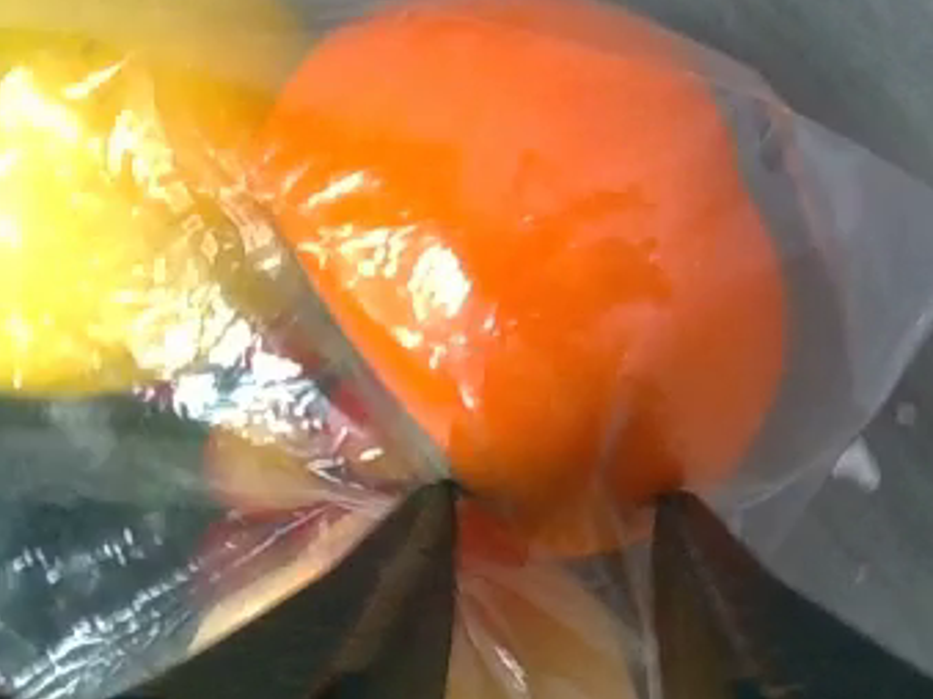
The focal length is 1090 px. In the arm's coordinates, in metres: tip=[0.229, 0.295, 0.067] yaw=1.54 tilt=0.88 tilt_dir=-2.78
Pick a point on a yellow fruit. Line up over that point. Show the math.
Yellow fruit: pixel (53, 53)
Spot straight below the gripper: (552, 510)
Gap right in the picture ~ -0.061 m
Gap up in the picture ~ 0.062 m
Picture right, in the arm's axes = (cos(yaw), sin(yaw)) = (cos(1.54), sin(1.54)) = (0.031, 1.000)
Picture up, in the arm's axes = (-sin(yaw), cos(yaw)) = (-1.000, 0.031)
Move = gap right * picture right + gap up * picture up = -0.061 * (0.031, 1.000) + 0.062 * (-1.000, 0.031) = (-0.064, -0.059) m
New position = tip + move = (0.229, 0.295) + (-0.064, -0.059) = (0.165, 0.236) m
Distance to move = sqrt((-0.064)**2 + (-0.059)**2) = 0.087 m
Lined up before moving (within 0.02 m)? 0.087 >= 0.02, so no
